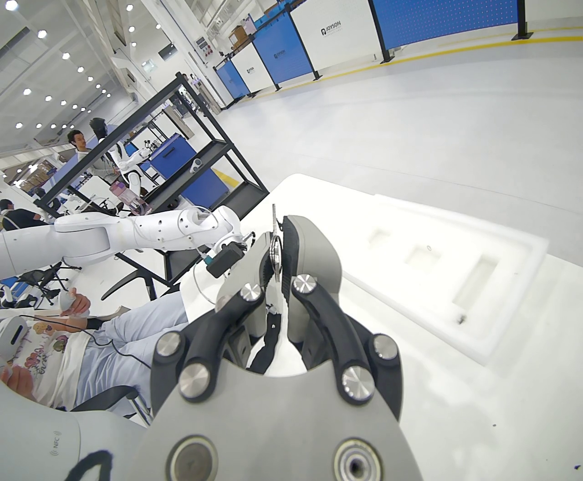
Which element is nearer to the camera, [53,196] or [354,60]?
[53,196]

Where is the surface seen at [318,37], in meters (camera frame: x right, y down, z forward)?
(0.456, -2.678, 2.855)

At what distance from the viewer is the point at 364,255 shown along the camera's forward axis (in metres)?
0.439

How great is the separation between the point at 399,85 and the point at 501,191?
1.631m

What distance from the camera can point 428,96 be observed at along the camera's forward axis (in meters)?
1.682

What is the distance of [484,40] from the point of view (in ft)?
5.687

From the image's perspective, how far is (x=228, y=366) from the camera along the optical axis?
63 mm

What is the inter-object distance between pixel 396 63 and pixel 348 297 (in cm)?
307.0

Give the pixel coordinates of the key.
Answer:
(274,218)

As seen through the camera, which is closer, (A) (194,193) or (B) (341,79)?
(A) (194,193)

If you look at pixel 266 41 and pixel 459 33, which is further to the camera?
pixel 266 41

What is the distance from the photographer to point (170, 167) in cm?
186.5

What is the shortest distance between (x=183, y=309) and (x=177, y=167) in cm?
152.7

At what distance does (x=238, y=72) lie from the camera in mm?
4702

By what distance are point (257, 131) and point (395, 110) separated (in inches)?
81.51

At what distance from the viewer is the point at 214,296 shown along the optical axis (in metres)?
0.632

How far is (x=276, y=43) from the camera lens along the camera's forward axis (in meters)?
3.416

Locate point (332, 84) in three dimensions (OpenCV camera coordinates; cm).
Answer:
(65.9, -206.8, 296.6)
